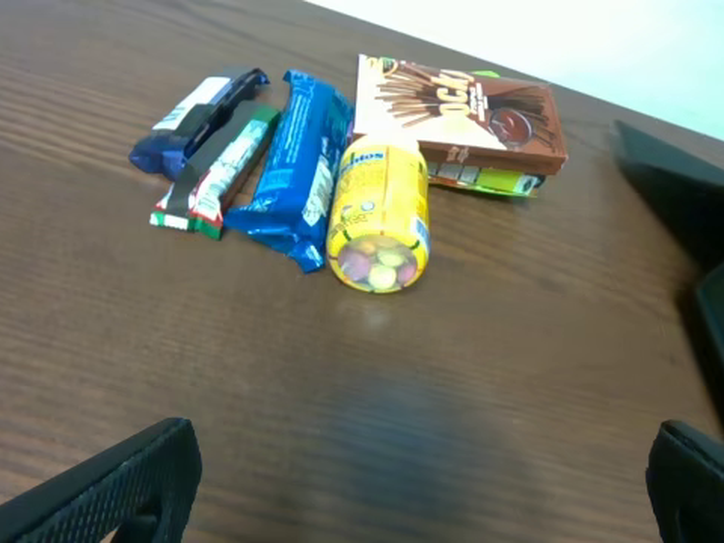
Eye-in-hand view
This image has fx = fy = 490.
### is the dark blue pack @ (x=166, y=148) left of the jaws
Reply YES or NO.
YES.

### What's the forward offset of the dark blue pack @ (x=166, y=148) from the fingertips along the tool axis?
Approx. 8.8 in.

### What's the vertical misalignment between the gripper heading and the dark blue pack @ (x=166, y=148), seen in the wrist cam?
0.4 in up.

